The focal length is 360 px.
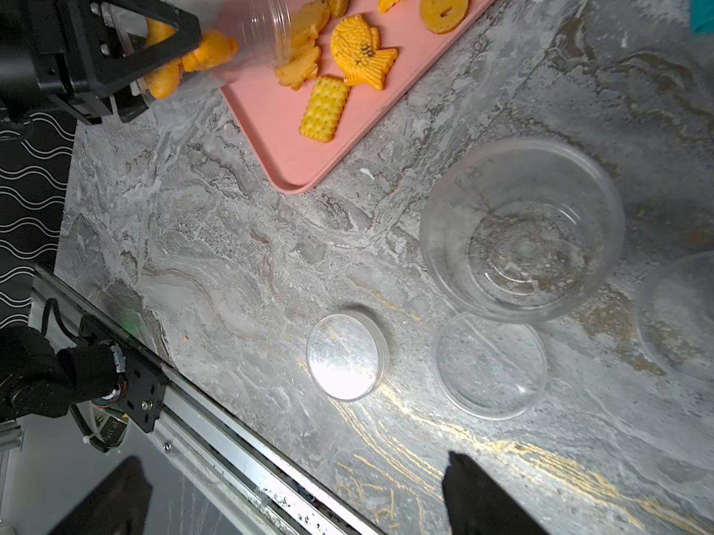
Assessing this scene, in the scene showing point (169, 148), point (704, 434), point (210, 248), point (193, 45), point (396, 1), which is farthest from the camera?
point (169, 148)

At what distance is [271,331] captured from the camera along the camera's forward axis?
0.33 metres

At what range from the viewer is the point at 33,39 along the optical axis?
0.19 meters

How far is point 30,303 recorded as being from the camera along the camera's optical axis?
561mm

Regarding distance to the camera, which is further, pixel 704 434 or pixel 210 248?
pixel 210 248

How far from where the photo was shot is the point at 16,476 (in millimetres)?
557

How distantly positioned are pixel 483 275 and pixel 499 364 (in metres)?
0.05

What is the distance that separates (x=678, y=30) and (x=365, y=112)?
176mm

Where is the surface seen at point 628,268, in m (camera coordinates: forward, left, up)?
(0.224, -0.146, -0.001)

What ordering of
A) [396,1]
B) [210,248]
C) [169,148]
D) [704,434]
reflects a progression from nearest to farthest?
[704,434] → [396,1] → [210,248] → [169,148]

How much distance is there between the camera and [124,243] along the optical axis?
43.7 cm

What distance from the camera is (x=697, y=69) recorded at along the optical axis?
0.711 feet

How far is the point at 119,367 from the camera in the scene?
1.317 feet

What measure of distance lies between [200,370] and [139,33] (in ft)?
0.95

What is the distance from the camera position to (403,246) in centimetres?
27.8

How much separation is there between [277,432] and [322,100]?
0.28 m

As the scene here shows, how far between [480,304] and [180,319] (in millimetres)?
312

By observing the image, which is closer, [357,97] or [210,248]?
[357,97]

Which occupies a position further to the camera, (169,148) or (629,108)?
(169,148)

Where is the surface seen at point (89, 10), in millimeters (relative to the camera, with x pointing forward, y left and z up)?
(200, 165, 149)

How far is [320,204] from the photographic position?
31.1 cm

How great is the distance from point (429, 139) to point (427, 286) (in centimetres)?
9.9

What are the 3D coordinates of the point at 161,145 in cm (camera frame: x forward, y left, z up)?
(41.1, 24.1, 14.0)
